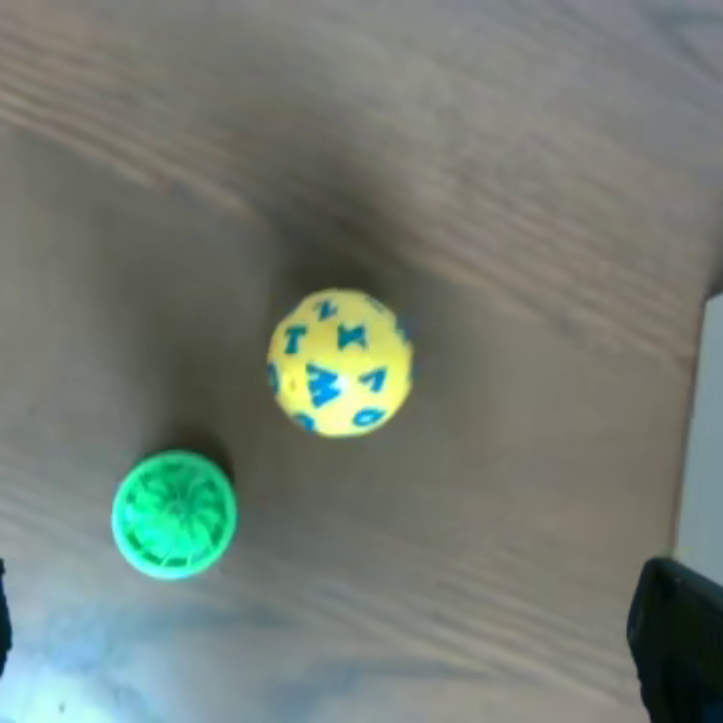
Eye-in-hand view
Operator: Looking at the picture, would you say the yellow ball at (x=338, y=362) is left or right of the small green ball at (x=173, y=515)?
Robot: Right.
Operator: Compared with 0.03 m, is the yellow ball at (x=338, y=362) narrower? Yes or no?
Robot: No.
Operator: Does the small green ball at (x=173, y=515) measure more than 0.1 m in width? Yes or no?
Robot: No.
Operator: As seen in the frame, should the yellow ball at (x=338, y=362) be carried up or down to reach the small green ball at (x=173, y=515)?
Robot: Down.
